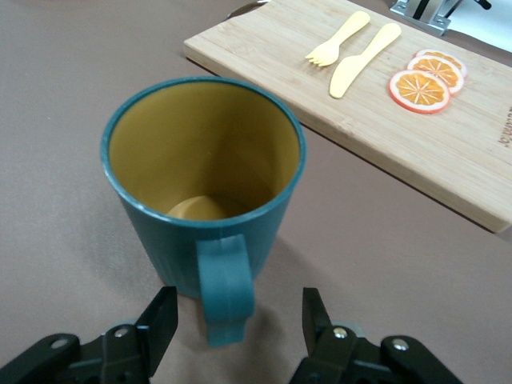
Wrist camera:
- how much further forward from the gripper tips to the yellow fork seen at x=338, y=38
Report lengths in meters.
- 0.190 meters.
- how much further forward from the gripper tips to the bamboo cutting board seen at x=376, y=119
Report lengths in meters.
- 0.119 meters.
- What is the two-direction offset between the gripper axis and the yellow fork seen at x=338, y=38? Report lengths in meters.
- Right 0.096 meters / up 0.216 meters.
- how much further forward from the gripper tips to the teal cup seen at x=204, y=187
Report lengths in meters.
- 0.057 meters.
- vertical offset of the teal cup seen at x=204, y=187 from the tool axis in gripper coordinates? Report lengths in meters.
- Up 0.063 meters.
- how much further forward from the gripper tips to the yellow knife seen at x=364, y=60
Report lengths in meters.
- 0.175 meters.
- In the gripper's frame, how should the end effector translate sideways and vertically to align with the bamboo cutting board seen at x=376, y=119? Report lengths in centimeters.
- Right 11.4 centimeters / up 11.9 centimeters.
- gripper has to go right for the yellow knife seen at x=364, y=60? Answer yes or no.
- Yes.
